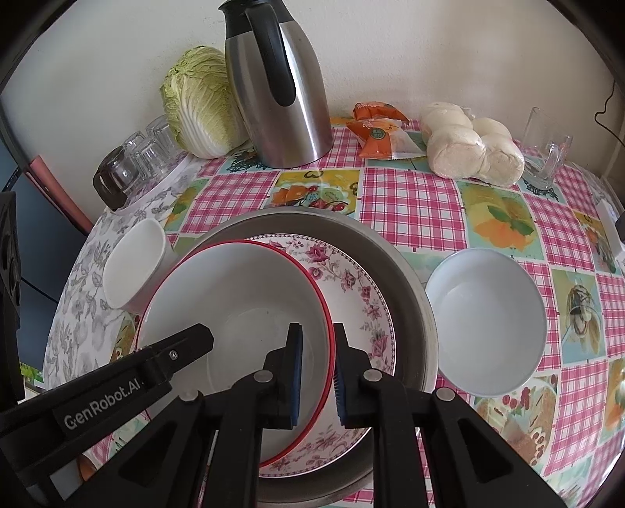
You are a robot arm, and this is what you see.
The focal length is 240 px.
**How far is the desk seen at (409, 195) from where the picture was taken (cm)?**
25.8

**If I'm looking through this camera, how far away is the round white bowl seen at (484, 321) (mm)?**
155

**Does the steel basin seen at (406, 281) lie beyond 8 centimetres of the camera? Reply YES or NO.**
YES

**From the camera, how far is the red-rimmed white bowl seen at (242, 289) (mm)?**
151

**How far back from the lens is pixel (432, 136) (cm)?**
23.9

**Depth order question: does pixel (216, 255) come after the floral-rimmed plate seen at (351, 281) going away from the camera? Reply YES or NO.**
NO

